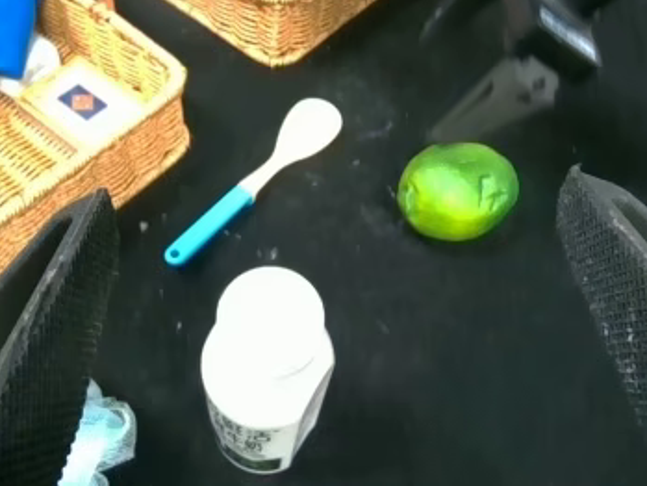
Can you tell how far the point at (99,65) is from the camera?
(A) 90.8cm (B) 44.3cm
(B)
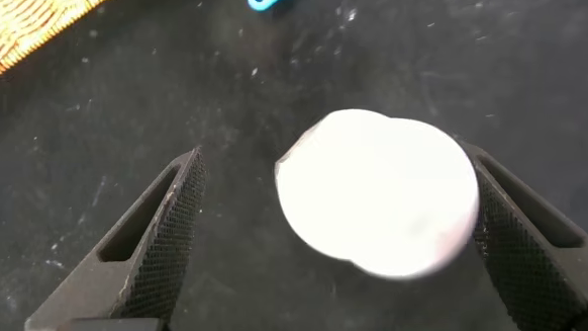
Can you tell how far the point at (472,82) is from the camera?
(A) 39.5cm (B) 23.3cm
(B)
